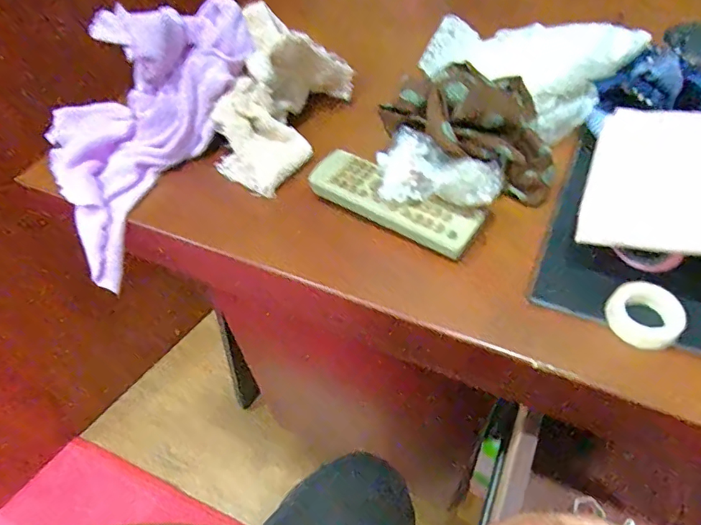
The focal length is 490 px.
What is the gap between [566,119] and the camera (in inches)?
14.73

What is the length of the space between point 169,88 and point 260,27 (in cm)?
14.2

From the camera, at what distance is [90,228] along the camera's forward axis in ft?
1.20

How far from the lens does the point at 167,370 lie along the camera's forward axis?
1.16 metres

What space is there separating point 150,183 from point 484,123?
254mm

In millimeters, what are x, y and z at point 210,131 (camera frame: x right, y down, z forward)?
(-112, -105, 396)

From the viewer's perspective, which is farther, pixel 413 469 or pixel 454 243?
pixel 413 469

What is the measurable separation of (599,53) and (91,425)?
3.898 ft

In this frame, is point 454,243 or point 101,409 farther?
point 101,409

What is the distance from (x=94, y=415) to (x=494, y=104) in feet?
3.67

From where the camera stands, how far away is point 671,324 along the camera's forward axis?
263 millimetres

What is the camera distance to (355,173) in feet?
1.14

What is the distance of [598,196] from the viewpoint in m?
0.28

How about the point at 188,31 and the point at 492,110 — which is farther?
the point at 188,31

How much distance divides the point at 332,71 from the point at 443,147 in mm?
139

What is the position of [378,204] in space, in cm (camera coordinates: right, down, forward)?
(1.9, -3.9, 32.7)

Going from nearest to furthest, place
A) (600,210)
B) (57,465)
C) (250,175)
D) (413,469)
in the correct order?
1. (600,210)
2. (250,175)
3. (413,469)
4. (57,465)

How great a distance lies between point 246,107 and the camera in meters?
0.38

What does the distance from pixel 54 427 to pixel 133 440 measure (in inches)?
5.94

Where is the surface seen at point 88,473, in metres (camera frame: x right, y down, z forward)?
(-0.544, 0.436, 1.018)

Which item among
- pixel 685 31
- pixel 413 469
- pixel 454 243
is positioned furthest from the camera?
pixel 413 469

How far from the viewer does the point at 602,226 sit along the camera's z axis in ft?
0.91

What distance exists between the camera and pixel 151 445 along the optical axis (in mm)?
1036
